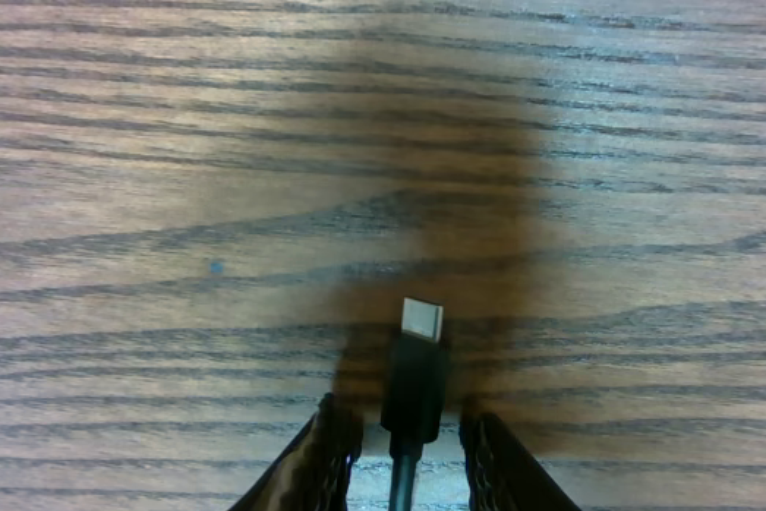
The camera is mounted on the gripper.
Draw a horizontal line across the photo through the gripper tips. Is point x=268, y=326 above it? Yes.
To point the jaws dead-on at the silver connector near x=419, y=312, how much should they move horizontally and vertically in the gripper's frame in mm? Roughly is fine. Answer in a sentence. Correction is 1 millimeter to the right and 24 millimeters up.
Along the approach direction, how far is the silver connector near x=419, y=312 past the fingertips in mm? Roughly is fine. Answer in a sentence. It's 7 millimeters.
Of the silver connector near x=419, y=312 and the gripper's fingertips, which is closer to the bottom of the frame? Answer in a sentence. The gripper's fingertips are nearer the bottom of the frame than the silver connector near x=419, y=312.
